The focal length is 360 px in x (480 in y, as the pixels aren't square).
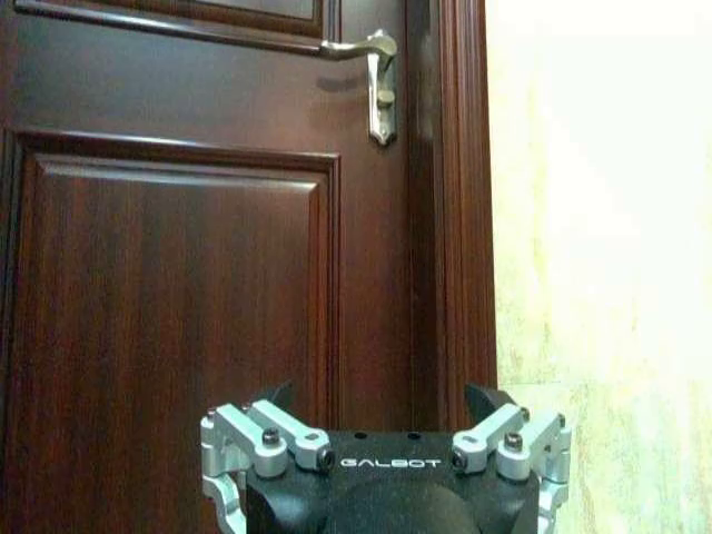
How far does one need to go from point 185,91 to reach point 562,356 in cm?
60.2

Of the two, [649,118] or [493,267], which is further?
[649,118]

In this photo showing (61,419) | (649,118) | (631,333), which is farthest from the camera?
(649,118)

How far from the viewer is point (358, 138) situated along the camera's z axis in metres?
0.568

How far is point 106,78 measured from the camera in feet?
1.628

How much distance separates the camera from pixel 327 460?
12.2 centimetres

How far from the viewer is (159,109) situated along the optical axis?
1.667ft

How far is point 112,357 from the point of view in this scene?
0.472m

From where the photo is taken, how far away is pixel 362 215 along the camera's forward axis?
0.559 metres

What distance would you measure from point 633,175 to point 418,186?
33.4 cm

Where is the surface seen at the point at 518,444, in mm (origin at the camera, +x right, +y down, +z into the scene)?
(54, 47, 126)

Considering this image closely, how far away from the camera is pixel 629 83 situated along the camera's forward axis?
57.3 cm

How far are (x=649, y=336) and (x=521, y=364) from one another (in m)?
0.217

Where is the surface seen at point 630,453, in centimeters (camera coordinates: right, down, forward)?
(37.9, 20.2, 51.1)

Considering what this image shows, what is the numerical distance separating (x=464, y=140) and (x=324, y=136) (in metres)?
0.208

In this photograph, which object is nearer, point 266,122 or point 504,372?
point 504,372

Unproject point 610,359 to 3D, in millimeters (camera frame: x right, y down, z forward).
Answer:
(355, 103, 518)

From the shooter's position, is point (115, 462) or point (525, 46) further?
point (525, 46)

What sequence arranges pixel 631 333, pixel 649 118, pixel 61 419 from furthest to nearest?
pixel 649 118, pixel 631 333, pixel 61 419

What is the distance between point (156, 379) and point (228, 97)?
31.4 centimetres

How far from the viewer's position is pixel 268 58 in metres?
0.549

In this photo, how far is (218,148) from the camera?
0.521 metres

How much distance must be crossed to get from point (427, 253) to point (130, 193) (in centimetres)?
41.2
